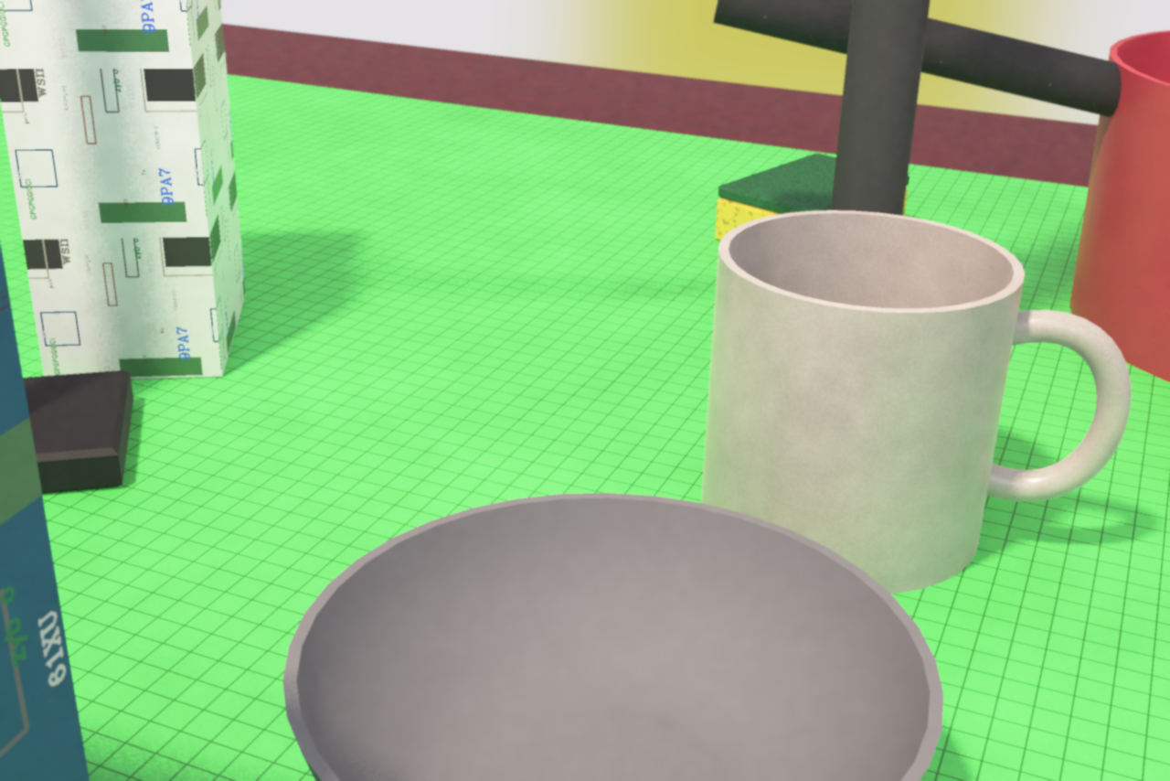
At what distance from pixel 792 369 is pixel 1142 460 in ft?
0.591

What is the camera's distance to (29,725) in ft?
0.745

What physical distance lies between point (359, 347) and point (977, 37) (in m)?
0.285

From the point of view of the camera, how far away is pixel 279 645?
38.1cm

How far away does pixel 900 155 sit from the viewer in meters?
0.496

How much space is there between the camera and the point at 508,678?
35.7 centimetres

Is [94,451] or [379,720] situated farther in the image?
[94,451]

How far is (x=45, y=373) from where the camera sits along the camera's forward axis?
528 millimetres

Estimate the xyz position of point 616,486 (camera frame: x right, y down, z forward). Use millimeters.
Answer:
(11, 33, 467)

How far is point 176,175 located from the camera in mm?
502

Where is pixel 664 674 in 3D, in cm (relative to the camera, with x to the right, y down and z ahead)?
(2.1, 7.5, 36.2)

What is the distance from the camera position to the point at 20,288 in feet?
2.031

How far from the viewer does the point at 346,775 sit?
0.983 feet

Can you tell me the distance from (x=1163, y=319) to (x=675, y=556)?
11.23 inches

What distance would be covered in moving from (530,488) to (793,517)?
0.099 metres

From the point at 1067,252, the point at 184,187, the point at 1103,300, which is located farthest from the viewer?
the point at 1067,252

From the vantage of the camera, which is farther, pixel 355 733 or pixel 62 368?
pixel 62 368
